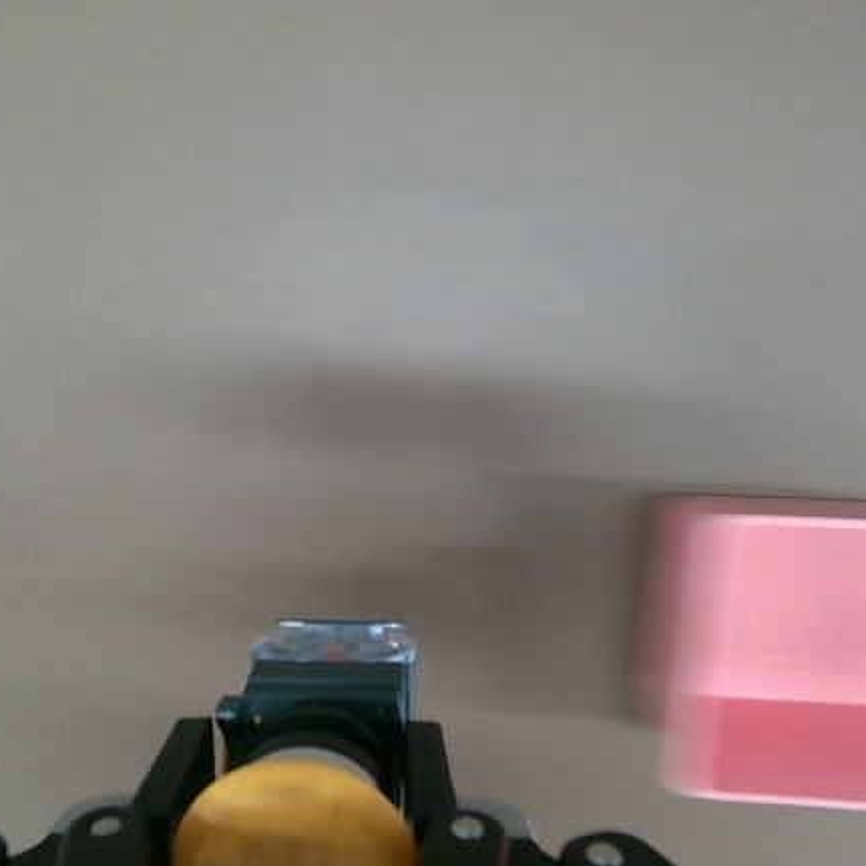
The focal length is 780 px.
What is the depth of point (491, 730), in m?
0.36
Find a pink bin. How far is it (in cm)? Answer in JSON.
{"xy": [826, 633], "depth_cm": 33.5}
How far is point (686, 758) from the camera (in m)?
0.30
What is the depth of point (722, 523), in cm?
31.5
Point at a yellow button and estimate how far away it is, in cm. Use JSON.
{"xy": [294, 858], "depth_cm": 11.3}
